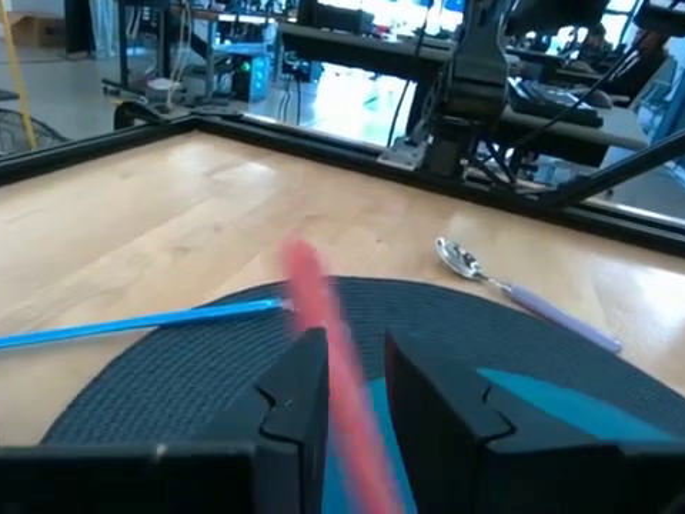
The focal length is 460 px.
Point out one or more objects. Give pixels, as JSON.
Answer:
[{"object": "blurred handle", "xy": [350, 389]}]

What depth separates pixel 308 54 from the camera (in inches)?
41.25

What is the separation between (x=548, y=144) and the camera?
0.87 meters

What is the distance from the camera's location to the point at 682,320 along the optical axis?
41.3 cm

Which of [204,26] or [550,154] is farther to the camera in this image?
[204,26]

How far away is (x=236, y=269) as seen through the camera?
1.160 feet

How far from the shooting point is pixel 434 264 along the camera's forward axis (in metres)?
0.42

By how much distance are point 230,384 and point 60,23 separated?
6.77m

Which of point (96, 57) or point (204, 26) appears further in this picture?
point (96, 57)

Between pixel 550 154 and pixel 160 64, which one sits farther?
pixel 160 64

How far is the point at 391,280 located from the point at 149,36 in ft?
17.08

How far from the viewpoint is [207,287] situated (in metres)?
0.32

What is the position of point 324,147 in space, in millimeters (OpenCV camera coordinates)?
(-26, -150, 638)

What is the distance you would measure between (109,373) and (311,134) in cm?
52.6

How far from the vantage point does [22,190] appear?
40.7 cm

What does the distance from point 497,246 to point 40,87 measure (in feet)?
15.82

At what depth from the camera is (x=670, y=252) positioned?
0.55 meters

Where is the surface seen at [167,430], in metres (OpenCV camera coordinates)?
(-0.082, 0.081, 0.209)
